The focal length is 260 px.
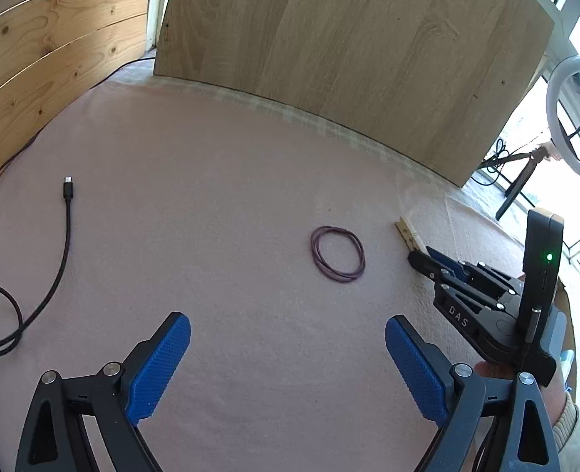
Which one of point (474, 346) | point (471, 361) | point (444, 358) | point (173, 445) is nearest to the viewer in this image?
point (444, 358)

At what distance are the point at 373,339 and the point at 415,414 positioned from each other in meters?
0.081

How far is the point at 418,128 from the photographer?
0.327 metres

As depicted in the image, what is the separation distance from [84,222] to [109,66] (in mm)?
303

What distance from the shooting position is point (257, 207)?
217 millimetres

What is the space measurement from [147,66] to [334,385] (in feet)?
1.635

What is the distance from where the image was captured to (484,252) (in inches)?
11.93

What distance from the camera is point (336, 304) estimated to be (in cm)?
19.0

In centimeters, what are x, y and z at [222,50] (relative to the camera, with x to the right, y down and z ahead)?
(-9.2, -25.7, 27.7)

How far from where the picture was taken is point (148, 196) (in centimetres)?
19.0

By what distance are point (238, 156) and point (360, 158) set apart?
0.158m

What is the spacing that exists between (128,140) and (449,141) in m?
0.438

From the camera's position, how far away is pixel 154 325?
0.142m

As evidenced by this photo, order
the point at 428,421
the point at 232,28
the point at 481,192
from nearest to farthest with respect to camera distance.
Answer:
the point at 428,421, the point at 232,28, the point at 481,192

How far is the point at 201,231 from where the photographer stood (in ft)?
0.619

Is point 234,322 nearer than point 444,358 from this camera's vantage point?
No

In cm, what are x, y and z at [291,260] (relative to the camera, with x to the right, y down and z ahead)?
(0.1, 1.9, 19.9)

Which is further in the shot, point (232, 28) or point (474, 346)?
point (232, 28)

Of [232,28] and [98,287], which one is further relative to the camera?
[232,28]

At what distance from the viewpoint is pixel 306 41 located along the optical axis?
0.866 ft

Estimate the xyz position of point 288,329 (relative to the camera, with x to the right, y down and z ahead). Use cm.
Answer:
(-0.1, 6.5, 16.9)

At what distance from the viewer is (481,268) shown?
0.206m

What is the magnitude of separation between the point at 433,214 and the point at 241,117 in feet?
0.895
